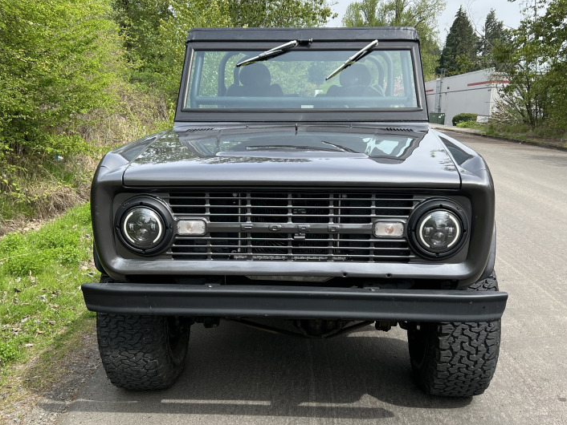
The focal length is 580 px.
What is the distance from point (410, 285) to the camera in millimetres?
2591

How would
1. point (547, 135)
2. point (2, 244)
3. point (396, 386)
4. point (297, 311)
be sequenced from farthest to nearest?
point (547, 135) → point (2, 244) → point (396, 386) → point (297, 311)

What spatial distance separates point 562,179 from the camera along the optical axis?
471 inches

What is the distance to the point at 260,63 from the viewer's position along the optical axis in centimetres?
397

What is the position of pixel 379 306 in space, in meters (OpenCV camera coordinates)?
(0.41, 0.40, 2.43)

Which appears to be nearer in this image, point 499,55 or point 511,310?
point 511,310

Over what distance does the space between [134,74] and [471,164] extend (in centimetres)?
1625

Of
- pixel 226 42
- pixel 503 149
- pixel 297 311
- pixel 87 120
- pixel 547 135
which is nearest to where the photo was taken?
pixel 297 311

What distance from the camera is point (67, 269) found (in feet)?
17.7

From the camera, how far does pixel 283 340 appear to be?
3.89 m

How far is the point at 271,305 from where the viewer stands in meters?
2.47

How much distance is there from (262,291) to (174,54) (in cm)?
1440

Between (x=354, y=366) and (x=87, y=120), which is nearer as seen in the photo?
(x=354, y=366)

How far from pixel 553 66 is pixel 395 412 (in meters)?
22.8

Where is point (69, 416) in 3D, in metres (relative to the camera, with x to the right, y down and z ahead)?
(-1.10, 1.05, 2.93)

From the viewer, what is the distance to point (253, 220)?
2.62 m

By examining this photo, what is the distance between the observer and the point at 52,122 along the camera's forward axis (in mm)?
7873

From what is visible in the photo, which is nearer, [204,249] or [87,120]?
[204,249]

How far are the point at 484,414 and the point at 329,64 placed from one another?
238cm

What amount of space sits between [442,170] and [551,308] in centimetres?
251

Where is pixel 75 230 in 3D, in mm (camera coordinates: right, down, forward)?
(-2418, 214, 6754)

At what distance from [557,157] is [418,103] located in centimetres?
1482

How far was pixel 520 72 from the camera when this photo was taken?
956 inches
